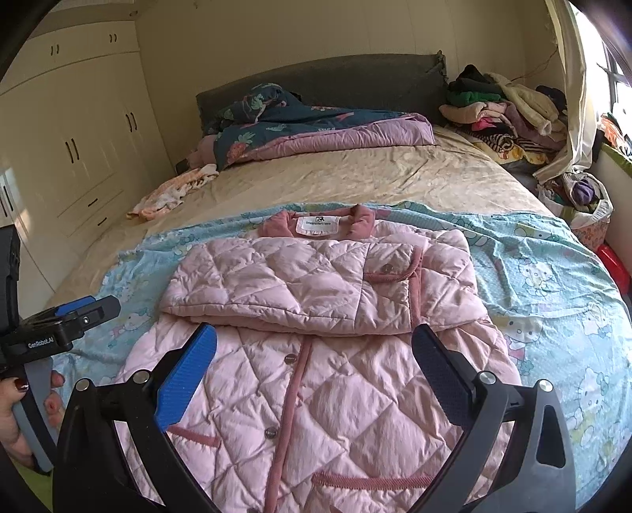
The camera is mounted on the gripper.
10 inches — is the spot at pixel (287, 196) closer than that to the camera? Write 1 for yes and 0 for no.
0
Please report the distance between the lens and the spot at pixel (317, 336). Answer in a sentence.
The camera's distance to the spot at pixel (317, 336) comes out to 12 inches.
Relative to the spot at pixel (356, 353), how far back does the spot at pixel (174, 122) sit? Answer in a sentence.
The camera's distance to the spot at pixel (174, 122) is greater than its distance to the spot at pixel (356, 353) by 69 inches.
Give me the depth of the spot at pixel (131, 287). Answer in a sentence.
Along the camera's viewing axis, the spot at pixel (131, 287) is 20 inches out.
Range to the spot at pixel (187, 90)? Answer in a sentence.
Along the camera's viewing axis, the spot at pixel (187, 90) is 69 inches out.
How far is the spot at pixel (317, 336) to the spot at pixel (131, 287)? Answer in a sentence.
Measured point to point, the spot at pixel (317, 336) and the spot at pixel (131, 287) are 20 inches apart.
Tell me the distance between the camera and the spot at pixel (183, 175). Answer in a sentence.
The spot at pixel (183, 175) sits 43 inches from the camera.
